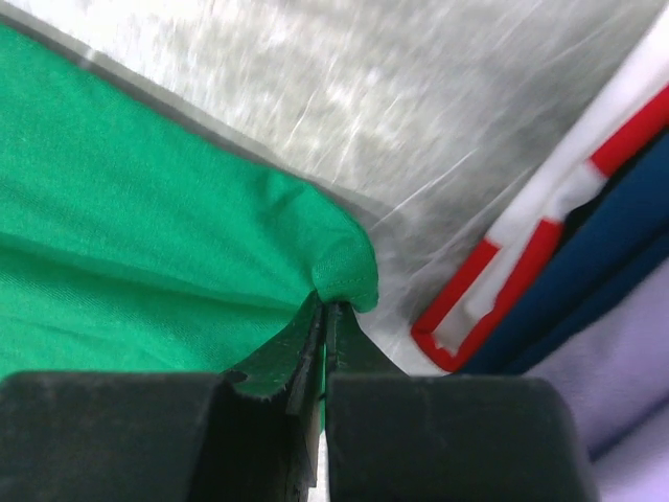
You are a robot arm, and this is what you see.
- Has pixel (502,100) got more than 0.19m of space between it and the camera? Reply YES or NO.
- NO
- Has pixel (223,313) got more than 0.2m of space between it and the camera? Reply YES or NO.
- NO
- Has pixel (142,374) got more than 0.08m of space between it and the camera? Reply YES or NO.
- NO
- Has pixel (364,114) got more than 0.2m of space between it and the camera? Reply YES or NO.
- NO
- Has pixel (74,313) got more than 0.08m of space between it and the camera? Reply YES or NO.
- YES
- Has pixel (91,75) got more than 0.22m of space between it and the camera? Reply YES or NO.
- NO
